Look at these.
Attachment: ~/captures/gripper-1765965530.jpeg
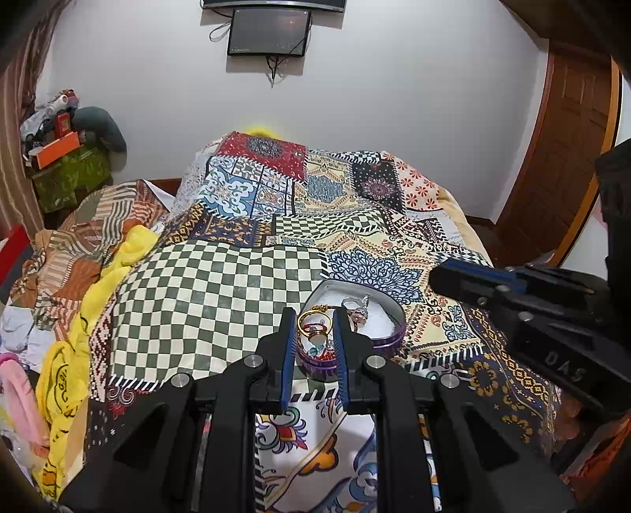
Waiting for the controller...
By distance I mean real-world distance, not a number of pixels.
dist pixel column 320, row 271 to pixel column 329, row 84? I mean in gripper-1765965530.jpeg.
1.239 m
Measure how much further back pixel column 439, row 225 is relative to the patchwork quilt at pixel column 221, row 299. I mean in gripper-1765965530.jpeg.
0.345 m
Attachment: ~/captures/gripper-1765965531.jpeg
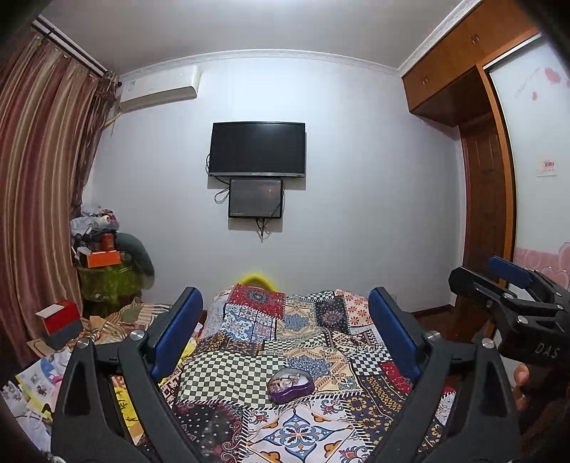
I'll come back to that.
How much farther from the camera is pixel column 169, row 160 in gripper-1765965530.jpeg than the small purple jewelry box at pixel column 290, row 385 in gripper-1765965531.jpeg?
0.827 m
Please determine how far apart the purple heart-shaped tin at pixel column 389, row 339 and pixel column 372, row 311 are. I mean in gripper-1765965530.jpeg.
0.042 m
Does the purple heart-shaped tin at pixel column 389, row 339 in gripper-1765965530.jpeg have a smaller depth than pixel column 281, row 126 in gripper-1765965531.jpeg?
Yes
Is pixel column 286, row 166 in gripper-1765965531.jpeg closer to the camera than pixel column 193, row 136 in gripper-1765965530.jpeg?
No
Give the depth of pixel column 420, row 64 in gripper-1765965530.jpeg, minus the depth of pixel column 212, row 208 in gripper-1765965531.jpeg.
-0.621 m
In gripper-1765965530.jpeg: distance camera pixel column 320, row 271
0.292 m
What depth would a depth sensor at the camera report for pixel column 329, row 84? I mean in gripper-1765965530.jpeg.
1.087 m
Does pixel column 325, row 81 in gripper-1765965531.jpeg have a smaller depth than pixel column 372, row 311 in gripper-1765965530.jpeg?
No
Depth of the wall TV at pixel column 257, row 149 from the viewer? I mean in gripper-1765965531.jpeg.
1.548 m
